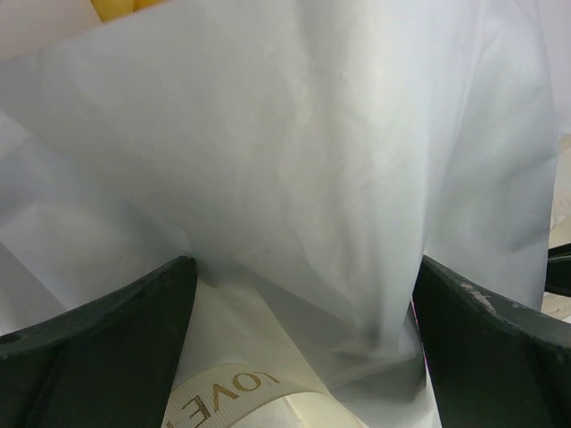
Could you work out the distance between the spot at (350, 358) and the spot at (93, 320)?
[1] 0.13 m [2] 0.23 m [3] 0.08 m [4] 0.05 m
3
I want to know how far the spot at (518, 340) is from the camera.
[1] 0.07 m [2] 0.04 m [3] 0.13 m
1
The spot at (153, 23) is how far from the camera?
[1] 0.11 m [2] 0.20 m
1
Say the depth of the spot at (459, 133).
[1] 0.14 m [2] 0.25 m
1
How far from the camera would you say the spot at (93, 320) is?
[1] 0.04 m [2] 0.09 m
2
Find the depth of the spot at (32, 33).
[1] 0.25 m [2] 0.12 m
2
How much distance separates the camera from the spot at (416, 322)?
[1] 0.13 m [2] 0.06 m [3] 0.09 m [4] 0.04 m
1
